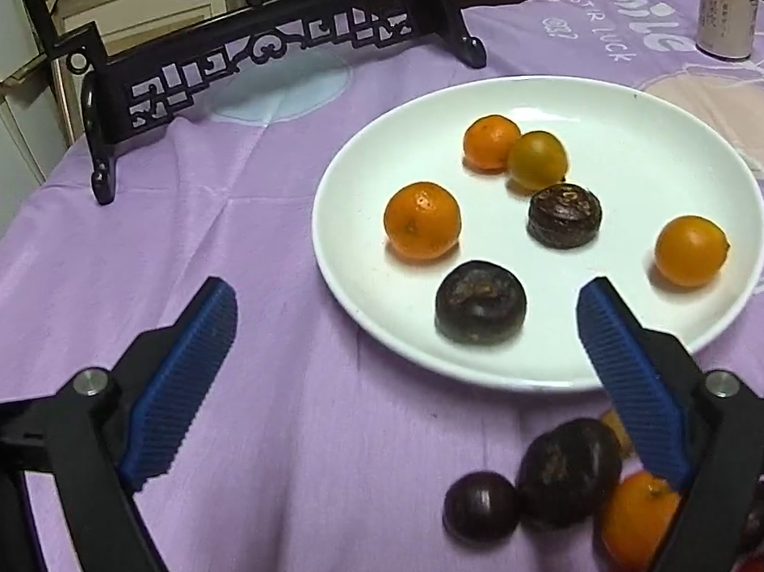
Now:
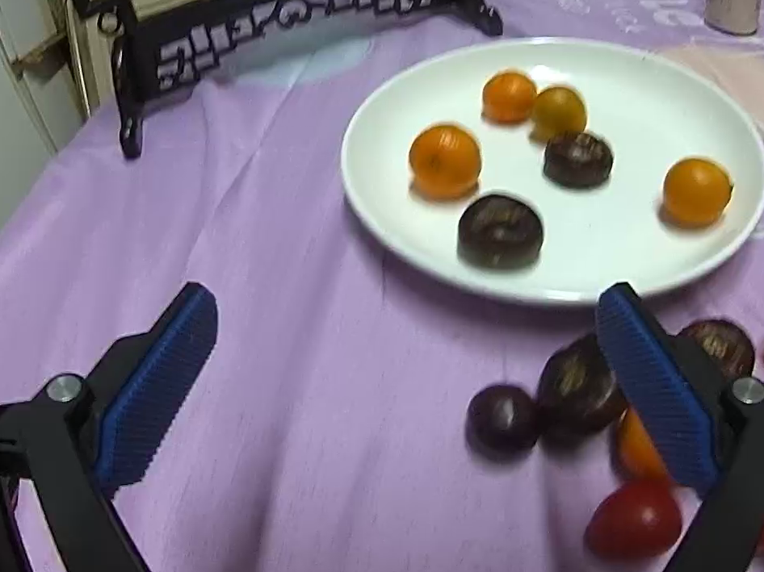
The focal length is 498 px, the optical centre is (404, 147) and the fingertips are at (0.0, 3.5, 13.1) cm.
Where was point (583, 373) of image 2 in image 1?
[565, 464]
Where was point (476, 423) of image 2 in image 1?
[453, 512]
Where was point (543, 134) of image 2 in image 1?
[524, 185]
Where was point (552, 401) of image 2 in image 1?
[533, 489]
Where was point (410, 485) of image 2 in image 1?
[389, 568]
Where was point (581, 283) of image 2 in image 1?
[567, 360]
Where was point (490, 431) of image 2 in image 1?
[469, 518]
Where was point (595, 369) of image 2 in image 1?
[578, 462]
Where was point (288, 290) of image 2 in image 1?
[260, 360]
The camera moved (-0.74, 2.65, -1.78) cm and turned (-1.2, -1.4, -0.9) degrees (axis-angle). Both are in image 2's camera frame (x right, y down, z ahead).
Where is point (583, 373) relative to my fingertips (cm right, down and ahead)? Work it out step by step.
Same point in image 1: (565, 464)
Lens distortion: too large to triangulate
Estimated depth ~ 15.9 cm
Right of the camera ~ 6.5 cm
Down from the camera ~ 8.3 cm
From the fingertips = (right, down, depth) - fingertips = (6.5, 8.3, 15.9) - (0.0, 3.5, 13.1) = (6.5, 4.8, 2.8) cm
If I closed now, would that point be between the fingertips? no
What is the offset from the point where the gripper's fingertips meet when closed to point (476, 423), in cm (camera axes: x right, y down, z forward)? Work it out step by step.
Same point in image 1: (453, 512)
Lens distortion: too large to triangulate
Estimated depth ~ 16.0 cm
Right of the camera ~ 2.6 cm
Down from the camera ~ 10.1 cm
From the fingertips = (right, down, depth) - fingertips = (2.6, 10.1, 16.0) - (0.0, 3.5, 13.1) = (2.6, 6.6, 2.9) cm
If I closed now, would that point be between the fingertips? no
